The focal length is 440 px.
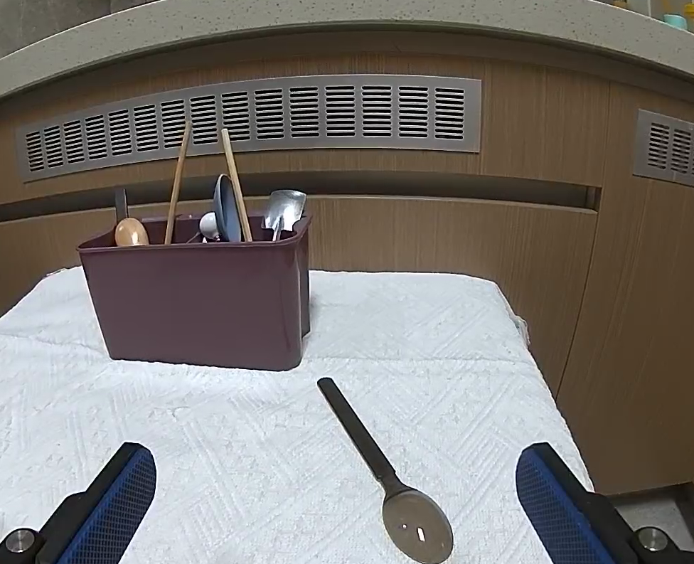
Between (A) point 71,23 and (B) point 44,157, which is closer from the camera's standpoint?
(B) point 44,157

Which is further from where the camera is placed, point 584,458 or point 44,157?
point 584,458

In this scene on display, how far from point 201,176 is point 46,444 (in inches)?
12.96

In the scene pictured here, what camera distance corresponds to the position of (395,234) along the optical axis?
0.479 meters

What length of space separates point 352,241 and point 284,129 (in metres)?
0.144

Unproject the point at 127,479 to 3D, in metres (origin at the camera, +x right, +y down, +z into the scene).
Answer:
(-0.051, 0.045, 0.085)

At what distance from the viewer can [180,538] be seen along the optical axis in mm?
191

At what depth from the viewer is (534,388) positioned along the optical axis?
303mm

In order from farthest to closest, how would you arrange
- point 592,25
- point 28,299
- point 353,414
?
point 28,299, point 592,25, point 353,414

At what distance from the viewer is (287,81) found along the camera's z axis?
422 mm

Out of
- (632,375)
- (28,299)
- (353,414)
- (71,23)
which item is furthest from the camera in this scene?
(71,23)

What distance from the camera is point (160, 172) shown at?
1.540 feet

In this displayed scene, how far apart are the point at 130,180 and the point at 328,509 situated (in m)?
0.440

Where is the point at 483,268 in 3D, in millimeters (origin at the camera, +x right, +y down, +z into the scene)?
(156, -17, 484)

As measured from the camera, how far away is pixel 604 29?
34.0 centimetres

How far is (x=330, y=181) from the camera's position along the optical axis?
47.2cm

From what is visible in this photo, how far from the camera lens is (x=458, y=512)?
20.8 cm

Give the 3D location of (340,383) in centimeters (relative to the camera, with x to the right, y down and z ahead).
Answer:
(-0.4, 7.5, 31.8)

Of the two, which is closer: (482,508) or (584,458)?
(482,508)

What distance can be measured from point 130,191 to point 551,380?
0.598 metres

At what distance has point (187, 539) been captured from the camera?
190 millimetres

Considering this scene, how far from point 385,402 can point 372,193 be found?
252 mm

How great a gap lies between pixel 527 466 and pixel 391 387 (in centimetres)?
21.5
